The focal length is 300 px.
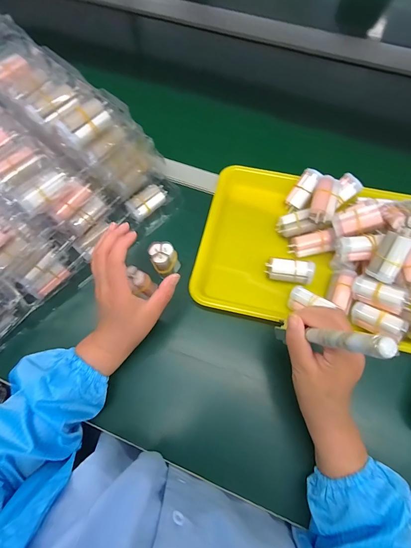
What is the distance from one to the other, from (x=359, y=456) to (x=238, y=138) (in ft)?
5.437

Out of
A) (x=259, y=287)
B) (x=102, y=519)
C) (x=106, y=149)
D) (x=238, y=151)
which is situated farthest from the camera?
(x=238, y=151)

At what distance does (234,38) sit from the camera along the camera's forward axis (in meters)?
1.313

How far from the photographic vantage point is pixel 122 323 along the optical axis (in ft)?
1.173

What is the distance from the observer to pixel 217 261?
47.3 cm

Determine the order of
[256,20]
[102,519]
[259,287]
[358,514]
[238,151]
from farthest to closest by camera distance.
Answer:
[238,151] → [256,20] → [259,287] → [358,514] → [102,519]

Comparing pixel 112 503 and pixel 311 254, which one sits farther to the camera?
pixel 311 254

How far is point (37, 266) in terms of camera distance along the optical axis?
1.387 feet

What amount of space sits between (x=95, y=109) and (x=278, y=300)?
0.353m

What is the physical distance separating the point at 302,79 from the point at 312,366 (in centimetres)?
145.9

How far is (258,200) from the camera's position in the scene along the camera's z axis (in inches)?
19.82

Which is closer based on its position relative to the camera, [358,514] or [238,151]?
[358,514]

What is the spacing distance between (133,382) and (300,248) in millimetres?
323

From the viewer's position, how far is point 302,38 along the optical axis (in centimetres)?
121.1

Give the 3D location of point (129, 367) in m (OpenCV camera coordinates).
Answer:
(-0.114, 0.141, 0.451)

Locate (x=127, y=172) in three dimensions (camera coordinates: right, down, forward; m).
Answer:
(-0.118, -0.153, 0.452)

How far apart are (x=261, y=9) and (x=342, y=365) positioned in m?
1.379

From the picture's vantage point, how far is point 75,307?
0.481 m

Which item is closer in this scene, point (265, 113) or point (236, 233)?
point (236, 233)

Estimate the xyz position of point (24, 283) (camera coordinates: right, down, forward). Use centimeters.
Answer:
(-25.2, 1.3, 41.8)

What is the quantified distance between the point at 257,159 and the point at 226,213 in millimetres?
1328

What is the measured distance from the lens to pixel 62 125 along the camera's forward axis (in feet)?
1.164

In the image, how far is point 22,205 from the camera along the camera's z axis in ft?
1.180
